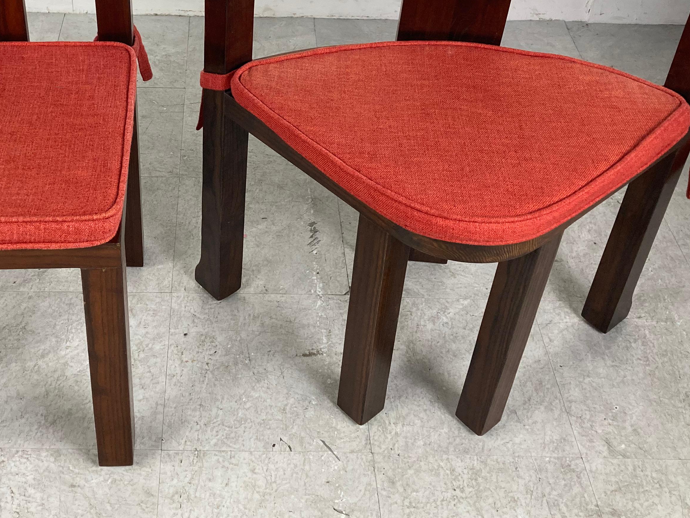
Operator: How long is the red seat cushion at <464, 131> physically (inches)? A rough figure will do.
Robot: 19 inches
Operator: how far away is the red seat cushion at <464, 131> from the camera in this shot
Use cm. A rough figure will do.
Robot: 133 centimeters
